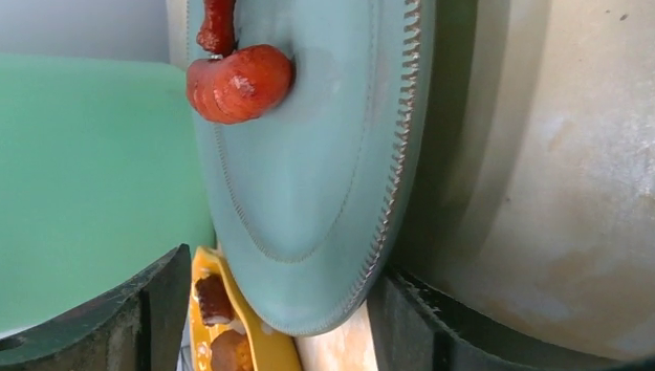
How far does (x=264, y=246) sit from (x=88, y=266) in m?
0.169

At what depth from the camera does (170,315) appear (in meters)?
0.112

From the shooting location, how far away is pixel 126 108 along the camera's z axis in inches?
11.65

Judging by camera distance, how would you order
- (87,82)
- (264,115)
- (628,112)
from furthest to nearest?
(87,82) > (264,115) > (628,112)

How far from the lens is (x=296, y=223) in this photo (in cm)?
18.1

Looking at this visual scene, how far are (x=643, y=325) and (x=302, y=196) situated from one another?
116 mm

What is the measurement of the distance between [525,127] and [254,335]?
157 mm

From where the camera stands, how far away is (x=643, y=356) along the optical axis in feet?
0.269

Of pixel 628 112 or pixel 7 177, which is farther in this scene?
pixel 7 177

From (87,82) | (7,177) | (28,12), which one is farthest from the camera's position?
(28,12)

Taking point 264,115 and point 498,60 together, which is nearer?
point 498,60

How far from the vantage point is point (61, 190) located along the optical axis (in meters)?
0.278

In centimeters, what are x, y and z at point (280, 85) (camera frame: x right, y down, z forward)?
(-1.8, -3.8, 17.1)

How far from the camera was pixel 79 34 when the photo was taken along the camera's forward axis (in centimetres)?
44.8

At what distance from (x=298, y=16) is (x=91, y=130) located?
18.4cm

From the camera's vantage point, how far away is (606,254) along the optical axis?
85mm

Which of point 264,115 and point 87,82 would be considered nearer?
point 264,115

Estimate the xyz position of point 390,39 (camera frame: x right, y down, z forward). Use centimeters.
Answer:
(1.4, -3.3, 10.3)

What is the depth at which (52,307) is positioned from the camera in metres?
0.299

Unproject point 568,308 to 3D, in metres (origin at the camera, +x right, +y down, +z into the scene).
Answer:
(0.047, 0.024, 0.093)

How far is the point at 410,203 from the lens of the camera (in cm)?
13.3

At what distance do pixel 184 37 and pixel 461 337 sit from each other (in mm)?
371

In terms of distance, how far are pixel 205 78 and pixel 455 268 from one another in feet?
0.430
